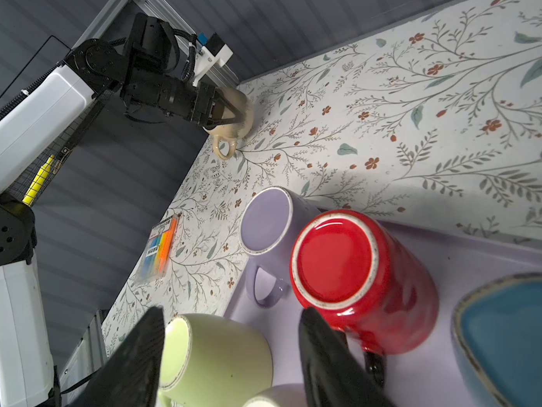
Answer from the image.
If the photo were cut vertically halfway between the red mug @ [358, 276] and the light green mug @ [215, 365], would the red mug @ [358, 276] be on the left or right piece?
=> right
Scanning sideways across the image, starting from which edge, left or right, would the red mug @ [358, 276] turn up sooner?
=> right
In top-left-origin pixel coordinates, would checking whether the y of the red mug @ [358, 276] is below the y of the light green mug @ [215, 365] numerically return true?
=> yes
